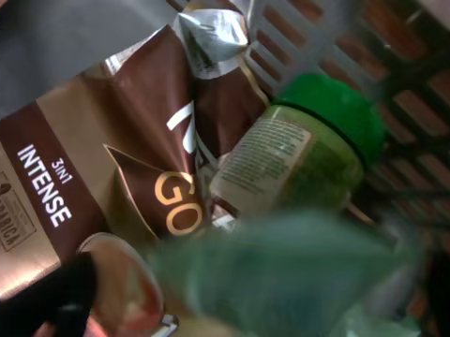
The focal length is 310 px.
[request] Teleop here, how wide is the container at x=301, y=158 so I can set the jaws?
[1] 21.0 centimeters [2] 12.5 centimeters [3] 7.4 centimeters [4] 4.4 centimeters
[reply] 3
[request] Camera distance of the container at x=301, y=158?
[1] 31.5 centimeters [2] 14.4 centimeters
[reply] 2
